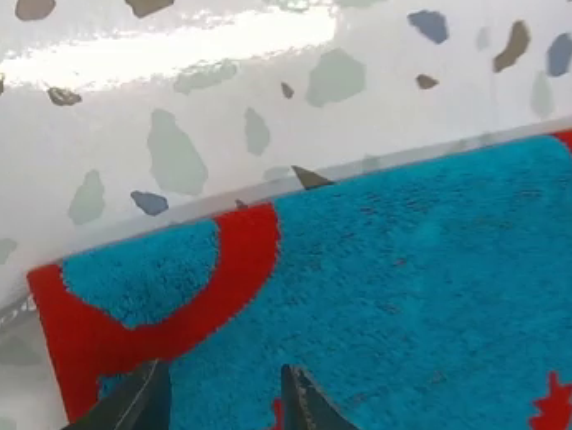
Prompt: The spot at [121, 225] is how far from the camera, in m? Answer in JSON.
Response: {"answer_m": 0.188}

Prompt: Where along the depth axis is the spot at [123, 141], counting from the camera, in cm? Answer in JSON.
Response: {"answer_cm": 18.5}

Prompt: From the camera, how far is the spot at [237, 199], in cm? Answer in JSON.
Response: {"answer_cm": 20.1}

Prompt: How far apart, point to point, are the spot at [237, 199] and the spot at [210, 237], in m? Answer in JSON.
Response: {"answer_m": 0.021}

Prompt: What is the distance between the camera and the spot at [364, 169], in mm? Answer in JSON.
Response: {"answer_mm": 217}

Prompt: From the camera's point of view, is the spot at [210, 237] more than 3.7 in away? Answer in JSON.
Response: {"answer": true}

